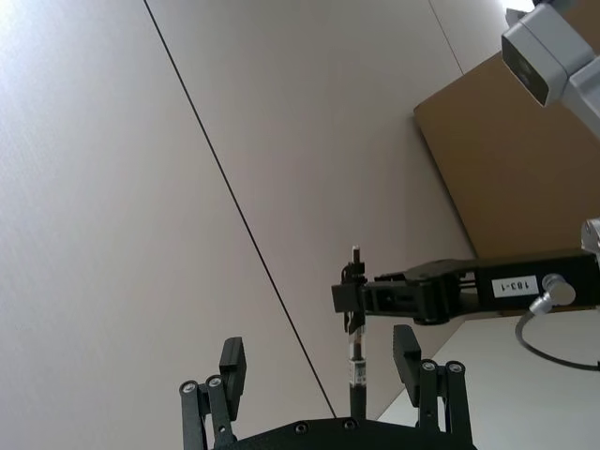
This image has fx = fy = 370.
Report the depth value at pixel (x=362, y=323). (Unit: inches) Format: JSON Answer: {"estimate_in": 9.9}
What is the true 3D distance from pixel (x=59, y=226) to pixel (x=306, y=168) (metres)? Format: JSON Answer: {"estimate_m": 0.399}
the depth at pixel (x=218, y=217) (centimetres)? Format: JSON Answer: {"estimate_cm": 56.1}
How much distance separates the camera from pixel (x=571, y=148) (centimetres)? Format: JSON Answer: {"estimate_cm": 70.8}
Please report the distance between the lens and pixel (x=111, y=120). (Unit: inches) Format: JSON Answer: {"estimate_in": 19.8}
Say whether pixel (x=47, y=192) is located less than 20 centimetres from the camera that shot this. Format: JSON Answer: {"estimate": false}
